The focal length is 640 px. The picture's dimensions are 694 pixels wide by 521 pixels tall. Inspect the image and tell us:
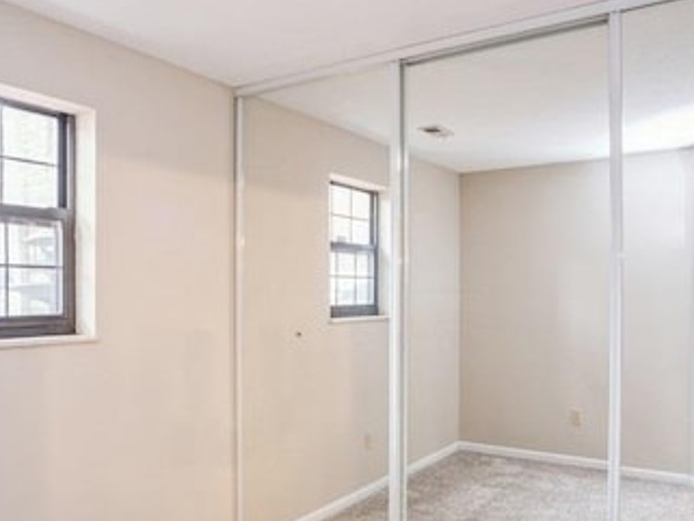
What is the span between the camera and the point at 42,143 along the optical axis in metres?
2.67

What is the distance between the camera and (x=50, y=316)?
2.66 m

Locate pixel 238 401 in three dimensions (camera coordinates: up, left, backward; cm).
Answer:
(-76, 59, -345)

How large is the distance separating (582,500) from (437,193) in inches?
57.7

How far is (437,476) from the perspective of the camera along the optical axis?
304 centimetres

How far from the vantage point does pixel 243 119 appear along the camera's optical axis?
3.47 metres

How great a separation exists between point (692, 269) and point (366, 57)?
66.3 inches

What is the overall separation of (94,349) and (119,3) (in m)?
1.41

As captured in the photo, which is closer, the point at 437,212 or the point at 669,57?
the point at 669,57

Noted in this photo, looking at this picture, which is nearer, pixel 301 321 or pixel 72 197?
pixel 72 197

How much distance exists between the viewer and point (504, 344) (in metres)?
2.93

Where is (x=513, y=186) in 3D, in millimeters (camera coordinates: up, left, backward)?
(336, -759, -2951)

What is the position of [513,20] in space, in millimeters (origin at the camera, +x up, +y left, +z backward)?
(970, -671, -2603)

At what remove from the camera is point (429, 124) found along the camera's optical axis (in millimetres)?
3027

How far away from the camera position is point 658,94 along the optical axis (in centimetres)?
254

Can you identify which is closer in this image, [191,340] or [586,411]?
[586,411]

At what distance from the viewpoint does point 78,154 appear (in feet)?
9.04

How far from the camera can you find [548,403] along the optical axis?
279cm

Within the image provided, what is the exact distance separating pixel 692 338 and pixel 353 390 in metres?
1.58

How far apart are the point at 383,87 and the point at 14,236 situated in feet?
5.80

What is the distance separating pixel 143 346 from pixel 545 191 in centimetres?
194
